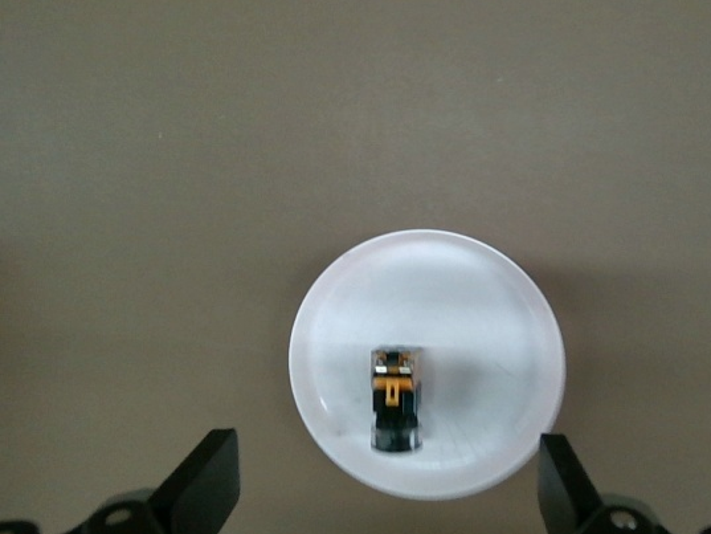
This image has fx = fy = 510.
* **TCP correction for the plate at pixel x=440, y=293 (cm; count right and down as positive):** 2.2, -1.4
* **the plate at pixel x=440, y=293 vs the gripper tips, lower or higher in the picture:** higher
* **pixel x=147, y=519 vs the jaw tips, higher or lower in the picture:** lower
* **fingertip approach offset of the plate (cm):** 19.1
